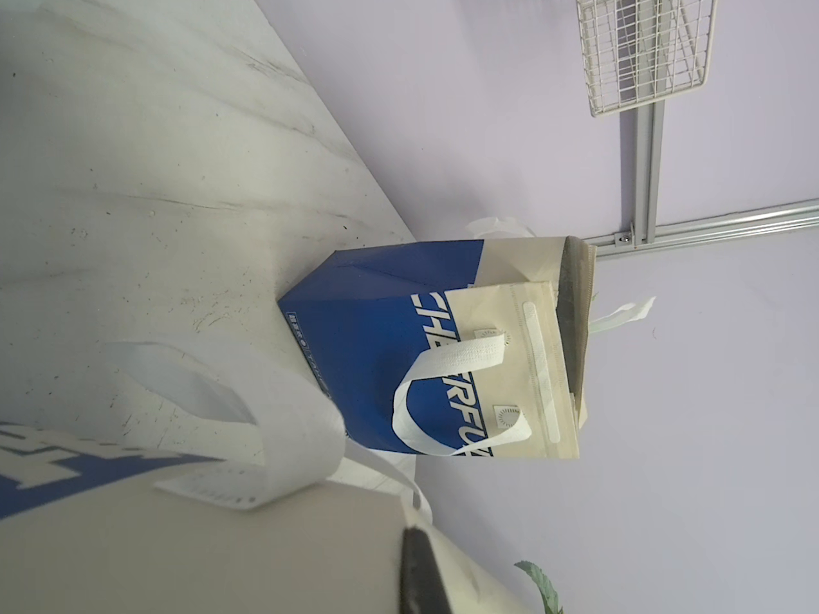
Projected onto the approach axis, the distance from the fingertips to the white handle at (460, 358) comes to twenty-five centimetres.
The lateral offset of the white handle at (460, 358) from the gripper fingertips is five centimetres right.
